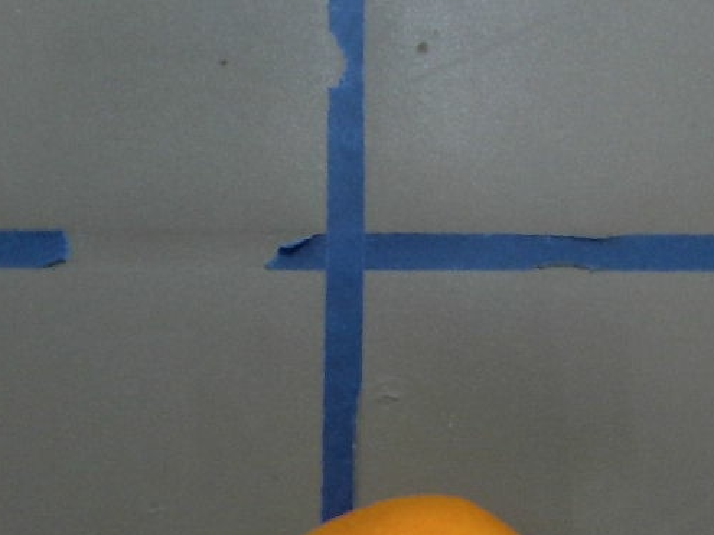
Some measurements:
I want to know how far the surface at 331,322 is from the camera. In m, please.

0.172 meters

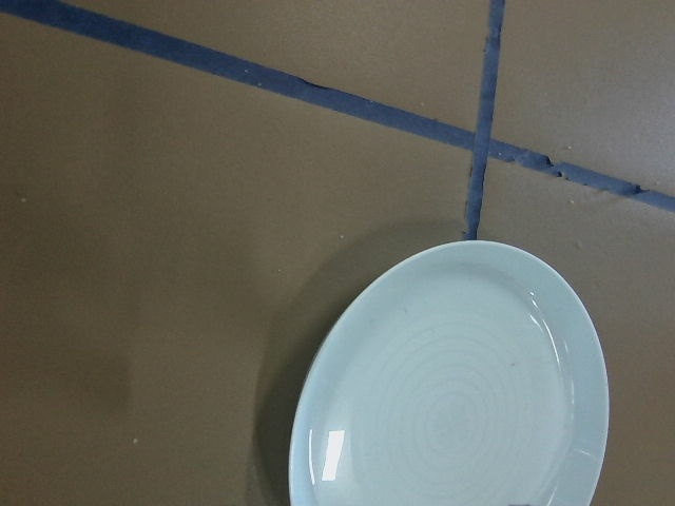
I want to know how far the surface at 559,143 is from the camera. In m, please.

0.282 meters

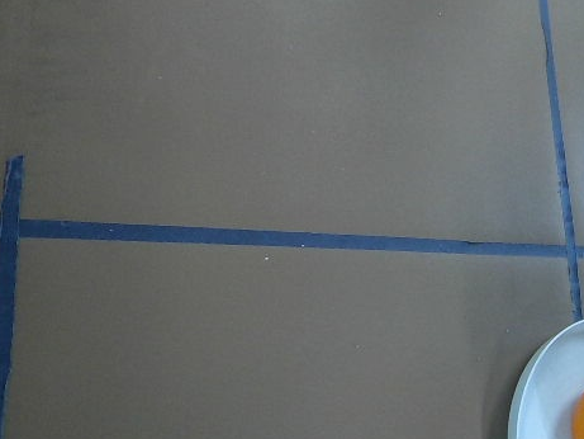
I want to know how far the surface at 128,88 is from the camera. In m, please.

0.359 meters

